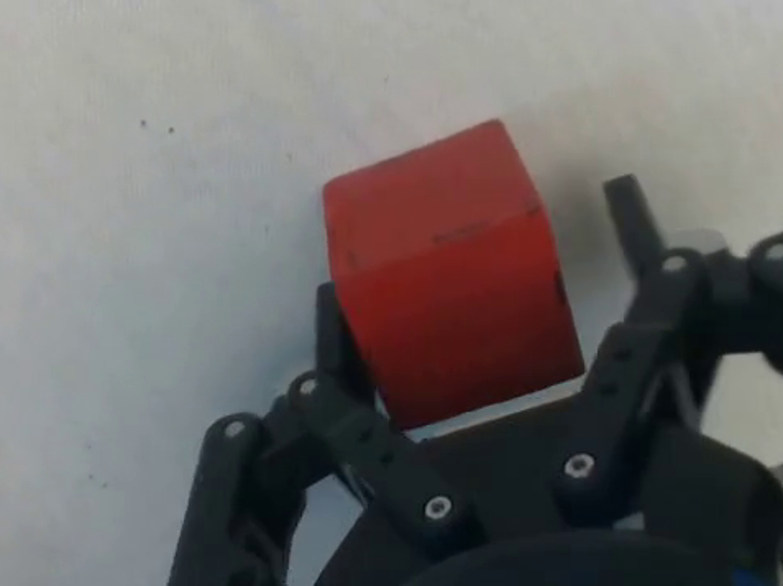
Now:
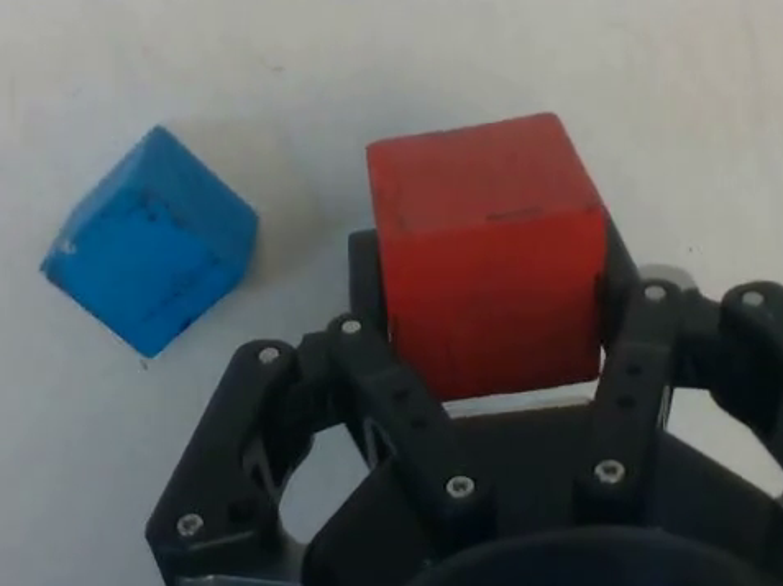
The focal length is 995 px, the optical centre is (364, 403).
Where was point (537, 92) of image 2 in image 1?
[137, 286]
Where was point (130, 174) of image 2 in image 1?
out of view
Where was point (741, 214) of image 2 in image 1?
hidden
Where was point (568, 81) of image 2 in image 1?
[169, 266]
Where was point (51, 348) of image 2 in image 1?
out of view
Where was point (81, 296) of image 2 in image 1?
out of view
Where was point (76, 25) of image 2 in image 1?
out of view
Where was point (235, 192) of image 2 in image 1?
out of view
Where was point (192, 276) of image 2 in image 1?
out of view
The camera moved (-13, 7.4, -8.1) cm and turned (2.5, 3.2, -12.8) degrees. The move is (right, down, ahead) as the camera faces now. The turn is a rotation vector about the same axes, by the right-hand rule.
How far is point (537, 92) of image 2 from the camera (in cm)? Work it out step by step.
In image 1: (137, 286)
Lens distortion: small
Corrected for the turn = (137, 286) rotated by (-2.5, -3.2, 12.8) degrees = (107, 274)
Parallax in x = 107 - 537 = -430 px
Pixels from centre = 107 - 364 = -257 px
Depth = (focal length * move right - pixels from centre * move ahead) / parallax = (995 * (-13) - (-257) * (-8.1)) / (-430) = (-12935 - 2081.7) / (-430) = -15016.7 / (-430) = 34.9 cm
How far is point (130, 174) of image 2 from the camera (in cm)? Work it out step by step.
In image 1: out of view, so can't triangulate
Estimated depth ≈ 33.0 cm
